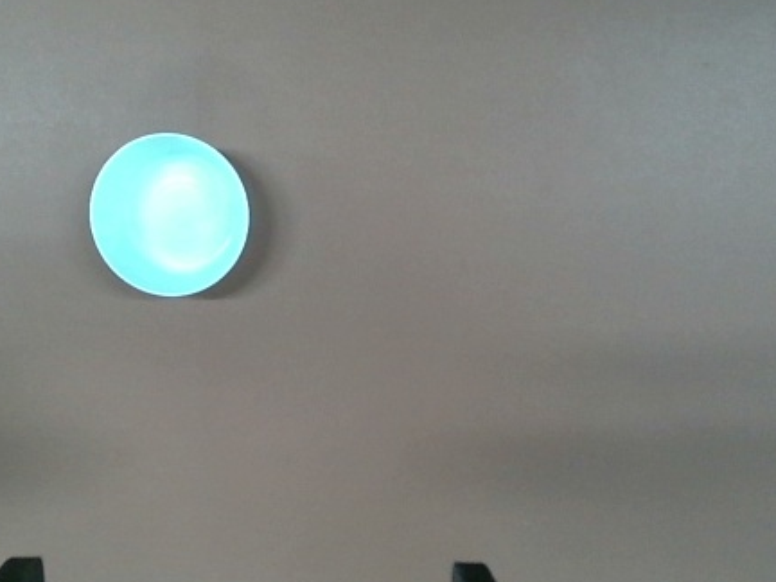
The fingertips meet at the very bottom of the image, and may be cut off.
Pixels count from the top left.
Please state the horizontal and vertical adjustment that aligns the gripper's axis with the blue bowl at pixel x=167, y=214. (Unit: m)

0.090 m left, 0.101 m up

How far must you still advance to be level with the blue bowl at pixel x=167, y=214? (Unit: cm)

39.9 cm

